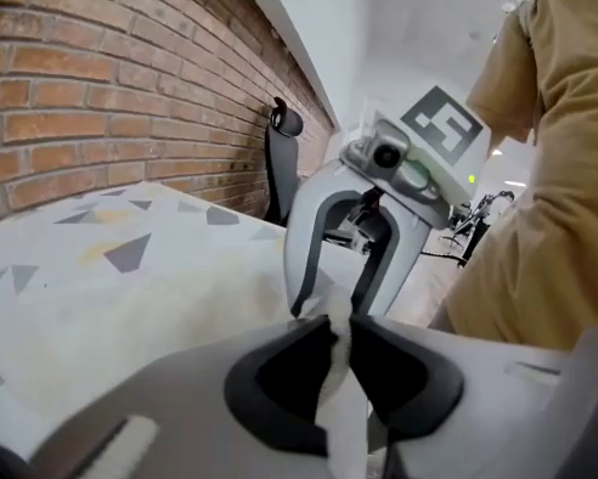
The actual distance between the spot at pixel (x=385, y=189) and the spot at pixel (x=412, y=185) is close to 2 cm.
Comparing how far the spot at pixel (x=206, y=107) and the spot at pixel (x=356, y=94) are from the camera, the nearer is the spot at pixel (x=206, y=107).
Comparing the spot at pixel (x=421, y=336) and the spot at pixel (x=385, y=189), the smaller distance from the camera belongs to the spot at pixel (x=421, y=336).
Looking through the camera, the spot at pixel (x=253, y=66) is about 57 cm away.
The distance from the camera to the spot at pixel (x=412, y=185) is 11 cm.
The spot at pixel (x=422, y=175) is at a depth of 11 cm.
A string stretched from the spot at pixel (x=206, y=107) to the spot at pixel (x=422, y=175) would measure 69 cm.
